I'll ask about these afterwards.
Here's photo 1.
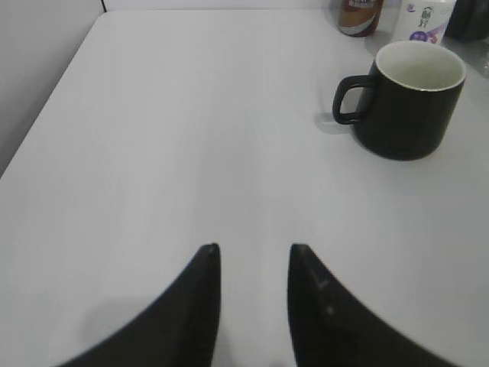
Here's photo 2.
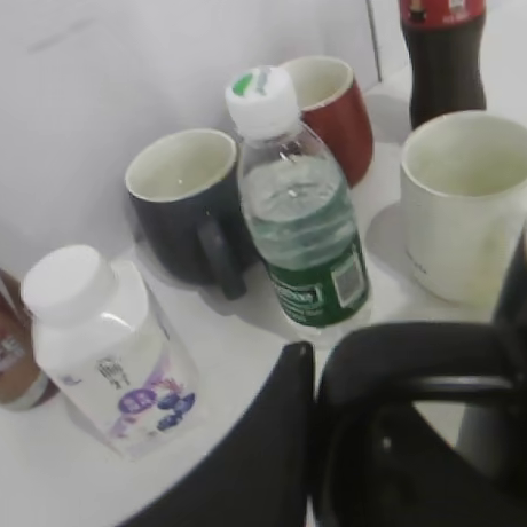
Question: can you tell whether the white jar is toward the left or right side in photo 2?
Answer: left

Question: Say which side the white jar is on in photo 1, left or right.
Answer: right

